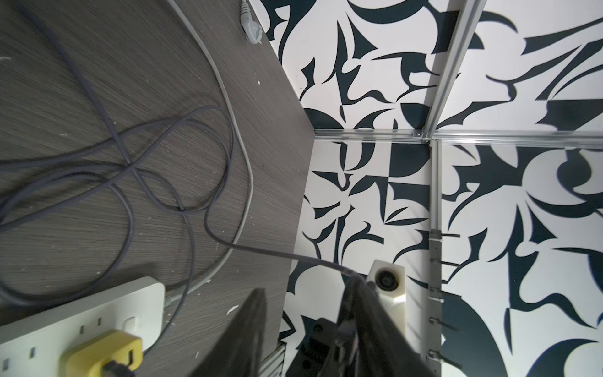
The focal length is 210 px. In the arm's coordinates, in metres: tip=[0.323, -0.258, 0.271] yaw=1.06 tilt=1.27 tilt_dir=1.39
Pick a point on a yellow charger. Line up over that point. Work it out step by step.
Yellow charger: pixel (118, 347)
Spot straight below the gripper: (20, 233)
Gap right in the picture ≈ 0.019 m
Gap up in the picture ≈ -0.099 m
Picture right, in the arm's axes = (cos(yaw), sin(yaw)) = (cos(1.06), sin(1.06)) = (0.489, 0.872)
Picture up, in the arm's axes = (-sin(yaw), cos(yaw)) = (-0.872, 0.489)
Move = gap right * picture right + gap up * picture up = 0.019 * (0.489, 0.872) + (-0.099) * (-0.872, 0.489) = (0.096, -0.032) m
Goal = tip + move = (0.323, -0.258) + (0.096, -0.032) = (0.419, -0.290) m
Length of the move = sqrt(0.096^2 + (-0.032)^2) = 0.101 m
Lined up before the move (within 0.02 m)? 0.101 >= 0.02, so no
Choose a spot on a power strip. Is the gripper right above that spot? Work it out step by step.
Power strip: pixel (126, 308)
Spot straight below the gripper: (20, 233)
Gap right in the picture ≈ 0.050 m
Gap up in the picture ≈ -0.095 m
Picture right, in the arm's axes = (cos(yaw), sin(yaw)) = (cos(1.06), sin(1.06)) = (0.489, 0.872)
Picture up, in the arm's axes = (-sin(yaw), cos(yaw)) = (-0.872, 0.489)
Move = gap right * picture right + gap up * picture up = 0.050 * (0.489, 0.872) + (-0.095) * (-0.872, 0.489) = (0.107, -0.003) m
Goal = tip + move = (0.323, -0.258) + (0.107, -0.003) = (0.430, -0.261) m
Length of the move = sqrt(0.107^2 + (-0.003)^2) = 0.107 m
Lined up (within 0.02 m)? 0.107 >= 0.02, so no
